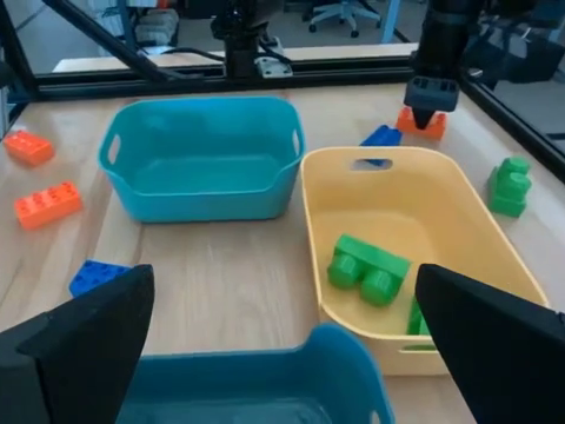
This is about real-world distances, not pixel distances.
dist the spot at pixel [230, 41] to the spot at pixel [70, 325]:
600 millimeters.
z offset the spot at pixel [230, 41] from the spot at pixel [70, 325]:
525 millimeters.
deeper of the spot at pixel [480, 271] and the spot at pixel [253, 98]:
The spot at pixel [253, 98].
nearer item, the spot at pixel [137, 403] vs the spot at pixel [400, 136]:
The spot at pixel [137, 403].
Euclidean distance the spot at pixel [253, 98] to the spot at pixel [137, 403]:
331 millimeters.
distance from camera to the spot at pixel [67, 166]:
457 millimeters.
